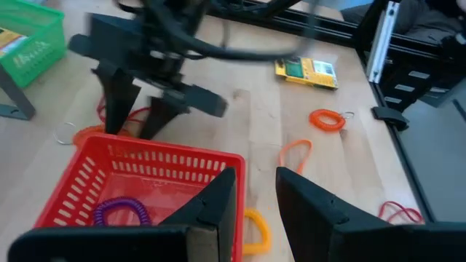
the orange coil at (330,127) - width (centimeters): 5.4
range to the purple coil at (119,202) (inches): 9.1
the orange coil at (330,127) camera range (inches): 13.8
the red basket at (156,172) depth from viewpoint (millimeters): 250
